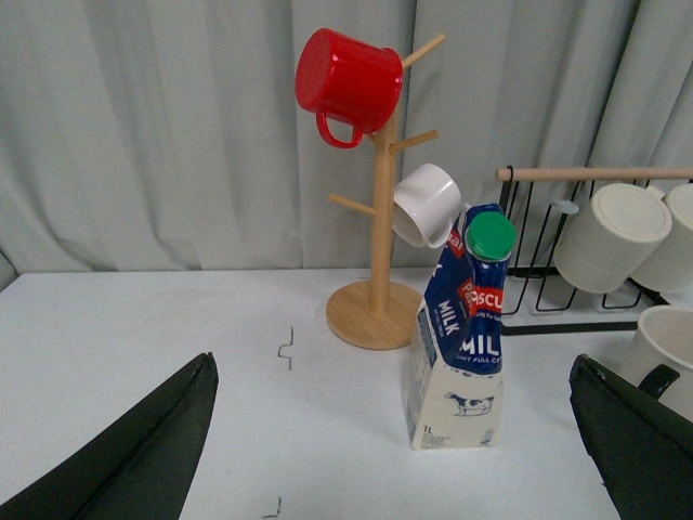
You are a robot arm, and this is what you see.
The milk at <455, 369> is how far from the camera? No need to be exact.
30 cm.
Point <170, 309> is how far from the camera? No need to be exact.
54 cm.
Point <311, 233> is how far from the camera? No need to be exact.
57 cm.
Point <232, 231> is how far from the camera? No need to be exact.
56 cm.
Point <243, 407> is how far from the camera? No need to be exact.
41 cm.
Point <72, 109> is how far from the camera? No need to be exact.
46 cm.
What distance is point <549, 351> from the camera at? No need to be exact.
47 cm.
